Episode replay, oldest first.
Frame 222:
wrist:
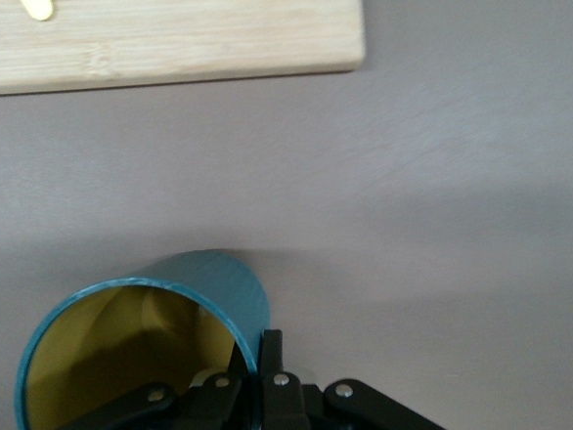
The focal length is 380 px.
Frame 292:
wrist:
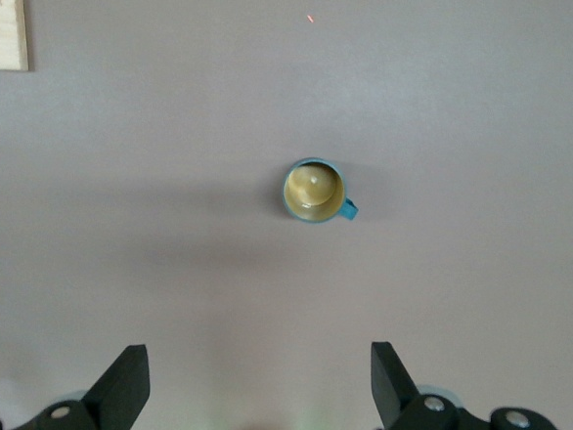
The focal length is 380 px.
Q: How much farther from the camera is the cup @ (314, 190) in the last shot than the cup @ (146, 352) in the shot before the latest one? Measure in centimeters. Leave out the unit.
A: 36.2
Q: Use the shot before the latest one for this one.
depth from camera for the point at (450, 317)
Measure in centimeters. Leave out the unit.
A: 22.6
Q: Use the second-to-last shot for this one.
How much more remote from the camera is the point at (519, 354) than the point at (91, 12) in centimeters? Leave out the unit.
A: 3.4
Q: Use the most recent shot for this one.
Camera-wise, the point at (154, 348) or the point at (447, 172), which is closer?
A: point at (447, 172)
